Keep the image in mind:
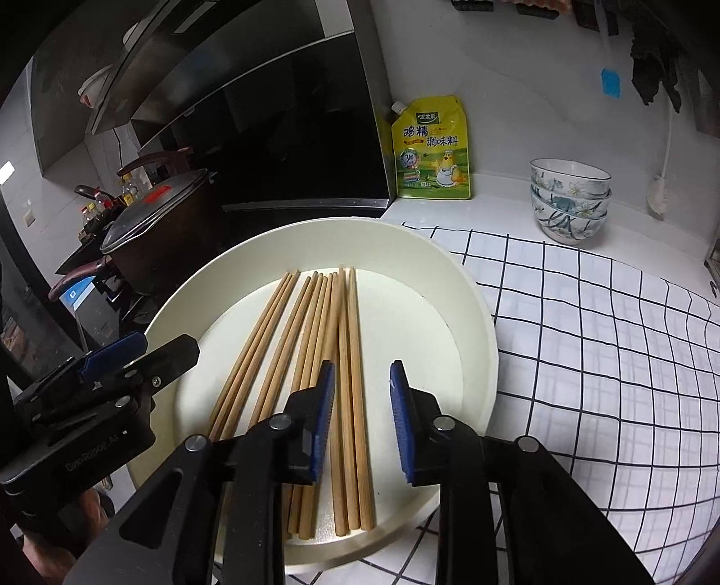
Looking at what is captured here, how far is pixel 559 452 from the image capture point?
0.145 metres

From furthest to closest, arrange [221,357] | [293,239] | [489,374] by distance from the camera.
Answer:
[293,239]
[221,357]
[489,374]

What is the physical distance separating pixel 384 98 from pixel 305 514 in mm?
515

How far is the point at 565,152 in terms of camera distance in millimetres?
290

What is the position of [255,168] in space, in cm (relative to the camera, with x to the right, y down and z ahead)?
(-22.6, -29.4, 50.5)

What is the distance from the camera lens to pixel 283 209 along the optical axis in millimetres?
538

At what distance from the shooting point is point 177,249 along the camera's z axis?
0.275m

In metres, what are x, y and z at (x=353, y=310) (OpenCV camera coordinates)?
(-0.008, 0.003, 0.246)

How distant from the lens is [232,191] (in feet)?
1.912

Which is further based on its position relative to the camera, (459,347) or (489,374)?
(459,347)

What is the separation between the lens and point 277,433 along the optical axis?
0.074 m

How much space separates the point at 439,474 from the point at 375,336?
16.3 cm

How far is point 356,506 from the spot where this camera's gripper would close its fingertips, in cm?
8.4

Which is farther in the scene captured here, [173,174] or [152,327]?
[173,174]

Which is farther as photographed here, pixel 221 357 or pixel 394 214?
pixel 394 214

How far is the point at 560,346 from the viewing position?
0.204 m

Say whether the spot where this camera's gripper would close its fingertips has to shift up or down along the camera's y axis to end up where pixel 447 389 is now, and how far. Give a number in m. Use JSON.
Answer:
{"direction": "down", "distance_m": 0.021}

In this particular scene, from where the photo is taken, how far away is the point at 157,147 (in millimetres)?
566

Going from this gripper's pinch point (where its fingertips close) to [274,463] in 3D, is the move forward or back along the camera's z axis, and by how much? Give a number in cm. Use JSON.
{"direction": "back", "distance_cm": 6.6}

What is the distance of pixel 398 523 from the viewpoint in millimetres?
87

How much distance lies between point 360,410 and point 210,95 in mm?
640

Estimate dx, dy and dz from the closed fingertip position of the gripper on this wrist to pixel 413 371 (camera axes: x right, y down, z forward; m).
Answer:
(0.037, 0.011, 0.070)

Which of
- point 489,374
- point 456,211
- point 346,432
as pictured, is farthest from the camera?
point 456,211

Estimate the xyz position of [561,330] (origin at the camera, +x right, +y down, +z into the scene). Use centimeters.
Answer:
(19.1, 2.3, 21.5)

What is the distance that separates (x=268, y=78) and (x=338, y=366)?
1.557ft

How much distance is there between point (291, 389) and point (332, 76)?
1.368ft

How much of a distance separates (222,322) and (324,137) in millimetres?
334
